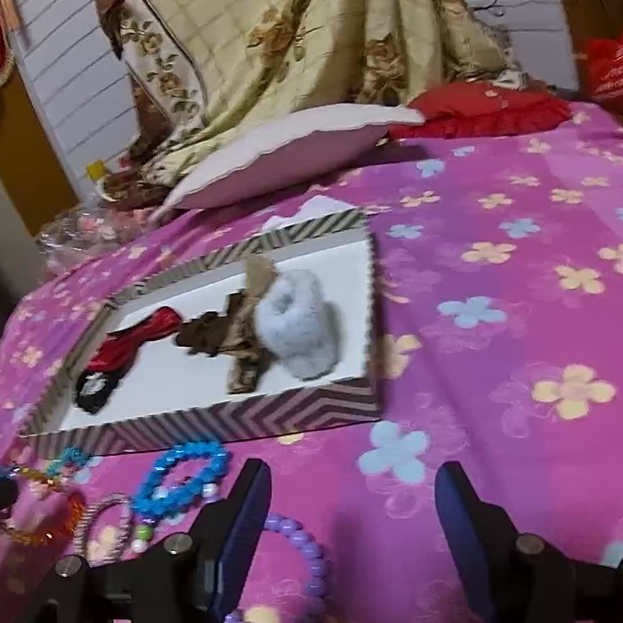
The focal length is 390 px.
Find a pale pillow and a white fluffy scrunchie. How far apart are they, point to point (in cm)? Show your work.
Pale pillow: pixel (301, 146), depth ~ 48.4 cm
White fluffy scrunchie: pixel (290, 317), depth ~ 22.2 cm
Offset across the image ~ 29.0 cm
Depth offset = 48.4 - 22.2 = 26.2 cm
Distance = sqrt(offset across the image**2 + depth offset**2) = sqrt(29.0**2 + 26.2**2) = 39.1 cm
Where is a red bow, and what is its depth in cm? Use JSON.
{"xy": [115, 354], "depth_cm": 32.5}
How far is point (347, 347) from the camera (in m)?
0.26
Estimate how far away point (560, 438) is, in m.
0.17
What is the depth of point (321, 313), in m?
0.24
